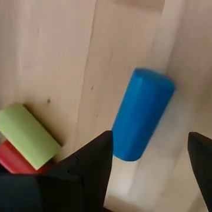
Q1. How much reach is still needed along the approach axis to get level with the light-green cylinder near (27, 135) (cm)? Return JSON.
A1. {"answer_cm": 5.6}

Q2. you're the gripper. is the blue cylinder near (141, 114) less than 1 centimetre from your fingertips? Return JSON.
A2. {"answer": false}

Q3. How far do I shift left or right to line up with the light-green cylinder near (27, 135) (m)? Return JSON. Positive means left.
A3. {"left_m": 0.102}

